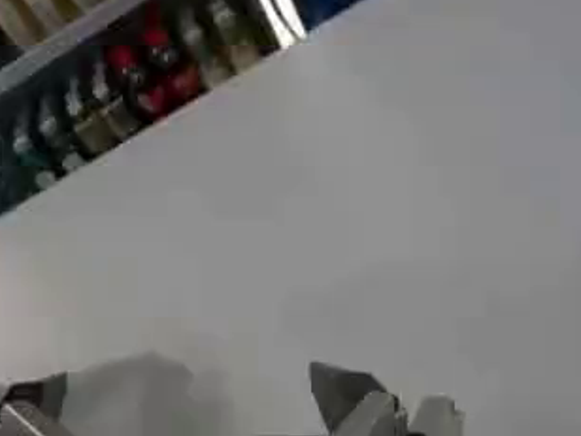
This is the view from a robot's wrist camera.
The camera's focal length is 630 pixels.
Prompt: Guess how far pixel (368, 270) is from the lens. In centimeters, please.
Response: 31.9

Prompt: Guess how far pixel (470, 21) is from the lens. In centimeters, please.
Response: 44.3

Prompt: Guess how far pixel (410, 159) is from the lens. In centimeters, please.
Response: 36.8

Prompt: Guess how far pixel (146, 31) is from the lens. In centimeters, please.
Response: 129.4

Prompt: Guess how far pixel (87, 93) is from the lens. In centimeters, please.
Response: 132.1

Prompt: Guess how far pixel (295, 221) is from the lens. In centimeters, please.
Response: 37.0

